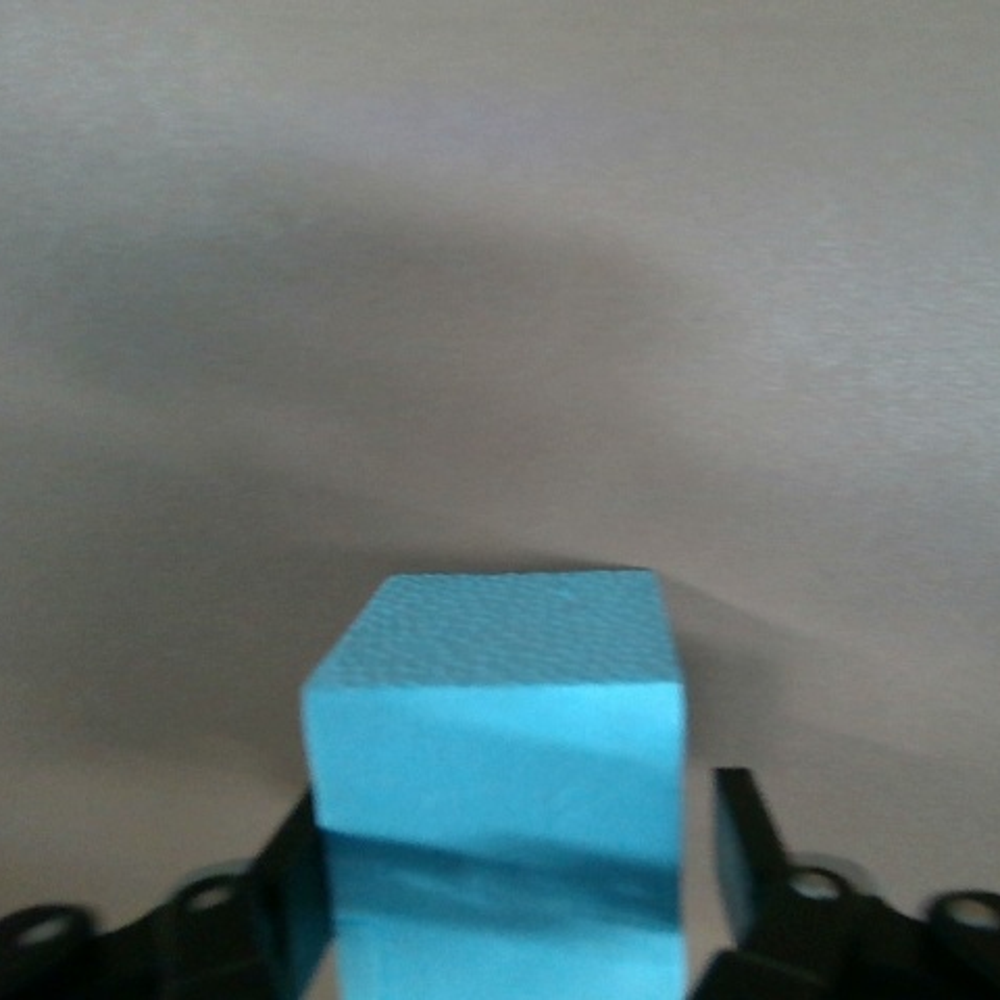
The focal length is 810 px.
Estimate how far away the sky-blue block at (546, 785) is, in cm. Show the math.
Actual span ≈ 5.6 cm
Opposite edges: (313, 785), (680, 785)
Span in pixels = 680 - 313 = 367 px
Distance from the camera = focal length × actual span / span in pixels = 810 × 5.6 / 367 = 12.4 cm
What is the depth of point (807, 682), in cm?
18.3
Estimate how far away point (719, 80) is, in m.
0.15
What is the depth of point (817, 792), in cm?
19.0
